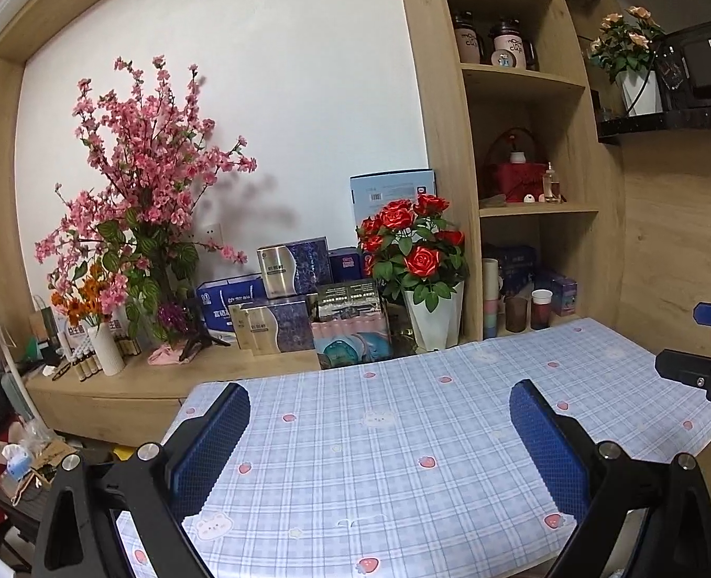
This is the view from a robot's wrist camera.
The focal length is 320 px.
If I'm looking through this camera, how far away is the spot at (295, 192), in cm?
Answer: 107.0 centimeters
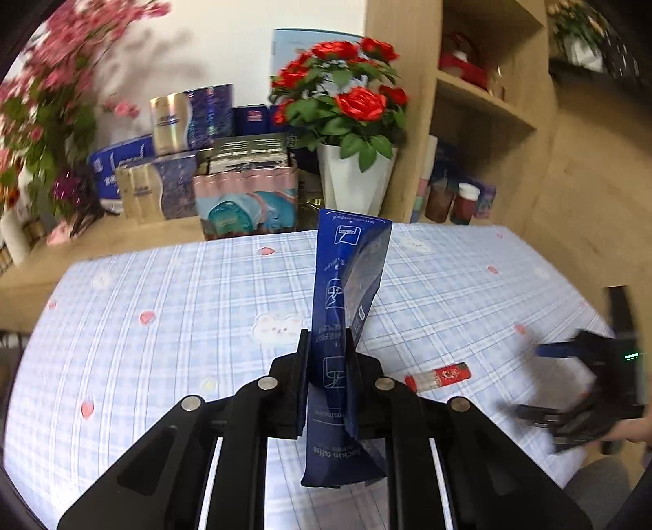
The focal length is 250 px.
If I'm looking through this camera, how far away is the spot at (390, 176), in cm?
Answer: 54.7 centimeters
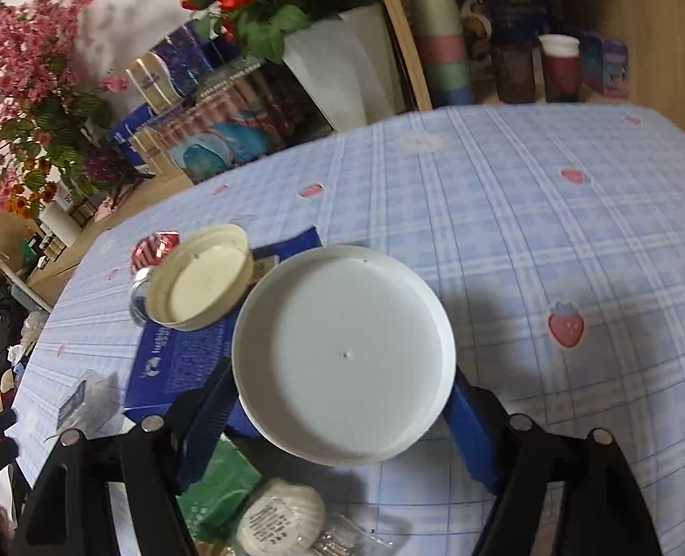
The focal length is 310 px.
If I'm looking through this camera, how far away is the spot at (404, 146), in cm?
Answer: 32.9 centimeters
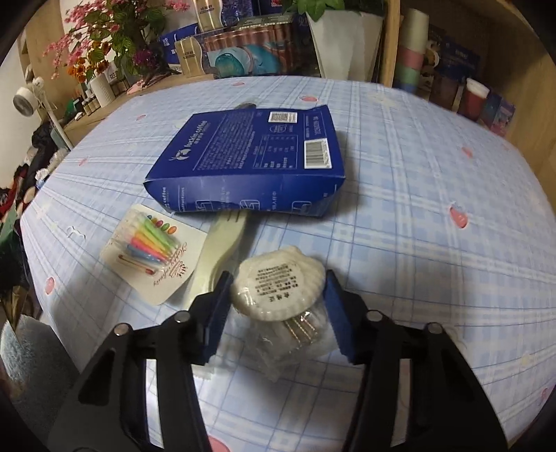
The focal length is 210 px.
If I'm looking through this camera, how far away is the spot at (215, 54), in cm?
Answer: 39.6 centimeters
